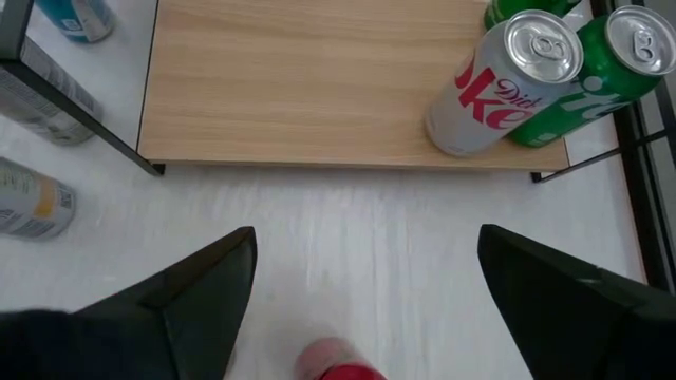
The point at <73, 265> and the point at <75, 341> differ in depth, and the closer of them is the point at <75, 341>.
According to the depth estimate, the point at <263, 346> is 29.2 cm from the camera.
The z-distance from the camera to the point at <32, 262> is 28.4 cm.
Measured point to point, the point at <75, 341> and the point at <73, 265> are 31.4 cm apart.
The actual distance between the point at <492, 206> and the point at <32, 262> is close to 43.1 cm.
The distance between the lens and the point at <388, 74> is 32.8 cm.
